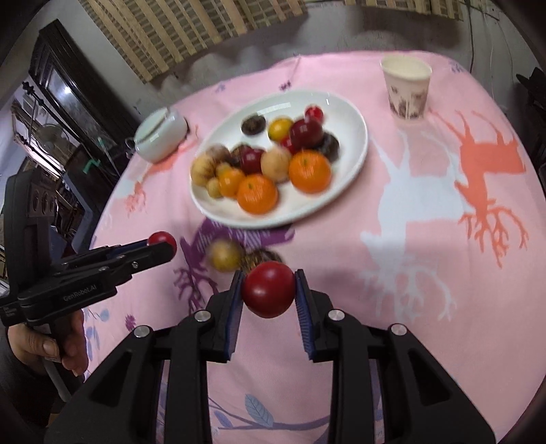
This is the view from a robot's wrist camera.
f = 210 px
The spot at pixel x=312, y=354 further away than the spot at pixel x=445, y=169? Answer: no
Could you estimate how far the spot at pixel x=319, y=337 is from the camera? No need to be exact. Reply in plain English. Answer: 0.07 m.
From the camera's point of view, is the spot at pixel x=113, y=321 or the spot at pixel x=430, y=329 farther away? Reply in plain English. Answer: The spot at pixel x=113, y=321.
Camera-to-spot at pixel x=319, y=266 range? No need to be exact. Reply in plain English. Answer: Maybe 0.20 m.
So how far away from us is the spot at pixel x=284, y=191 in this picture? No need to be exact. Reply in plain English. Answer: Close to 0.25 m.
